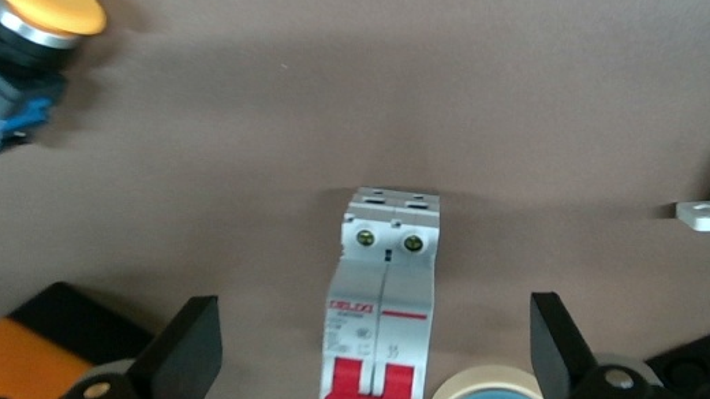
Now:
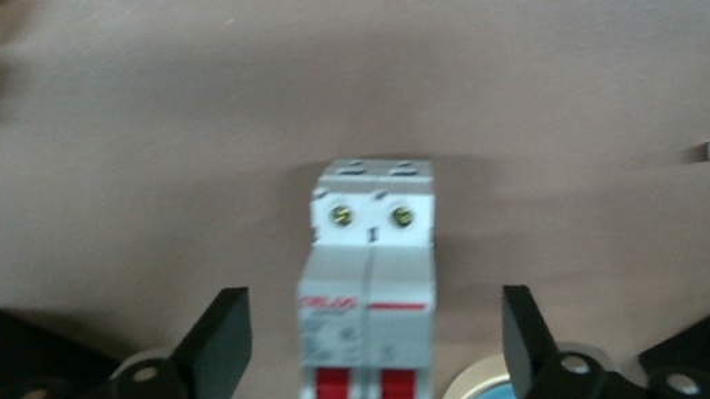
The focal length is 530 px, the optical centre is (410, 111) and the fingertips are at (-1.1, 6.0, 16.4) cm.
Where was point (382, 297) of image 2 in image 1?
[392, 306]
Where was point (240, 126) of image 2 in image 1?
[285, 152]
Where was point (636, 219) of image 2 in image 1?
[610, 262]
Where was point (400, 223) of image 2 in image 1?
[411, 248]
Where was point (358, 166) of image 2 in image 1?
[379, 195]
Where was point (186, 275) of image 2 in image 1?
[225, 271]
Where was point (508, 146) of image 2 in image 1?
[506, 190]
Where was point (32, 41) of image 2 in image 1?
[121, 67]
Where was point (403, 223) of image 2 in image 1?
[413, 248]
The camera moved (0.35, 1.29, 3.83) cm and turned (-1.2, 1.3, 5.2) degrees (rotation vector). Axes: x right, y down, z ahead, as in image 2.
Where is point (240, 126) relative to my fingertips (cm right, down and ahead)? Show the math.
Same point in image 1: (285, 152)
Lens distortion: small
With the camera's turn undone = (285, 152) rotated by (1.2, -1.3, -5.2) degrees = (276, 153)
Disparity in x = 276 - 240 = 36 px
Pixels from centre = 276 - 410 = -134 px
Depth = (focal length × move right - pixels from centre × move ahead) / disparity = (530 × 0.35 - (-134) × 3.83) / 36 = (185.5 - (-513.22)) / 36 = 698.72 / 36 = 19.4 cm
Right of the camera = (x - centre x) × depth / focal length = (240 - 410) × 19.4 / 530 = -6.2 cm
Down from the camera = (y - centre y) × depth / focal length = (126 - 111) × 19.4 / 530 = 0.5 cm
Offset = (right, down, depth) - fingertips = (-6.2, 0.5, 19.4) - (-1.1, 6.0, 16.4) = (-5.1, -5.5, 3.0) cm
If I closed now, would that point be between the fingertips? no
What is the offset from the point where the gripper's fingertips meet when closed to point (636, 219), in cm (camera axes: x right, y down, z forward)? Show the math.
Same point in image 1: (610, 262)
Lens distortion: small
With the camera's turn undone = (610, 262) rotated by (1.2, -1.3, -5.2) degrees = (608, 231)
Disparity in x = 608 - 636 = -28 px
Pixels from centre = 608 - 410 = 198 px
Depth = (focal length × move right - pixels from centre × move ahead) / disparity = (530 × 0.35 - 198 × 3.83) / (-28) = (185.5 - 758.34) / (-28) = -572.84 / (-28) = 20.5 cm
Right of the camera = (x - centre x) × depth / focal length = (636 - 410) × 20.5 / 530 = 8.7 cm
Down from the camera = (y - centre y) × depth / focal length = (219 - 111) × 20.5 / 530 = 4.2 cm
Offset = (right, down, depth) - fingertips = (8.7, 4.2, 20.5) - (-1.1, 6.0, 16.4) = (9.8, -1.8, 4.1) cm
If I closed now, would that point be between the fingertips? no
